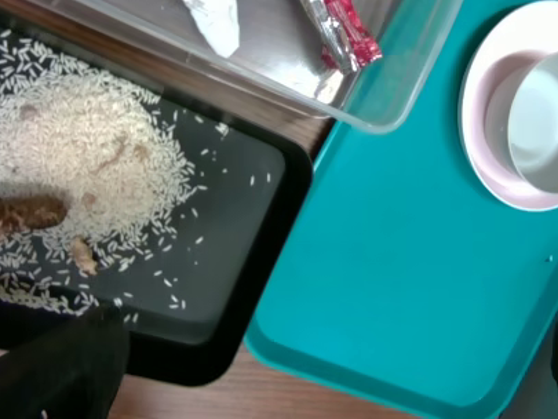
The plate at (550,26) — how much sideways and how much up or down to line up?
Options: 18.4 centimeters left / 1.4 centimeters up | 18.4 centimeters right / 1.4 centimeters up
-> 18.4 centimeters right / 1.4 centimeters up
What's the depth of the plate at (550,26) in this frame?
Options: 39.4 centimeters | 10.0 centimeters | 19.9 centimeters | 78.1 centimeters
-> 39.4 centimeters
